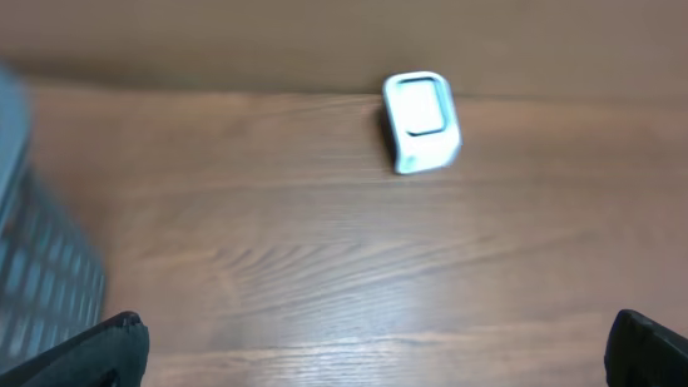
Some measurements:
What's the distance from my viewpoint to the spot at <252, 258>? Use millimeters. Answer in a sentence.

The camera is separated from the spot at <252, 258> by 517 millimeters.

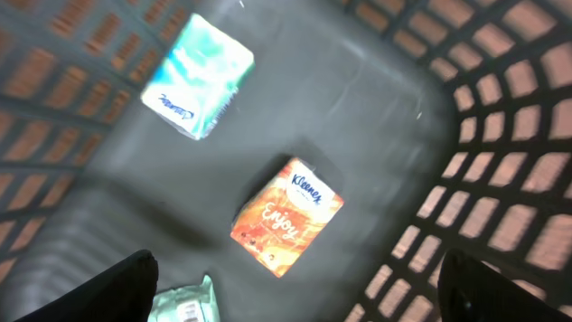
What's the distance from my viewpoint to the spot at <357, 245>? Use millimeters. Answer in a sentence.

The camera is separated from the spot at <357, 245> by 243 millimeters.

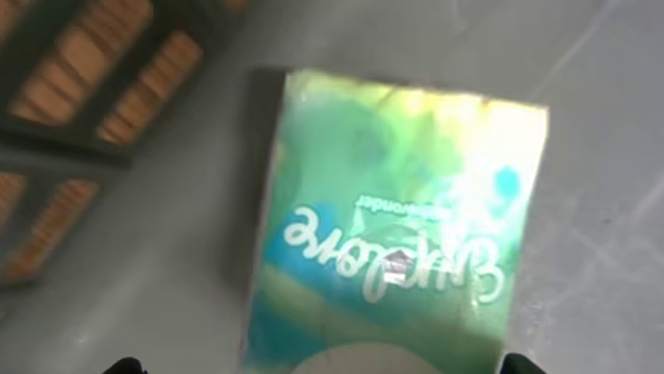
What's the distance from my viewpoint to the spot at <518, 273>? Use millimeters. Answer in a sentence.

The camera is separated from the spot at <518, 273> by 126 millimeters.

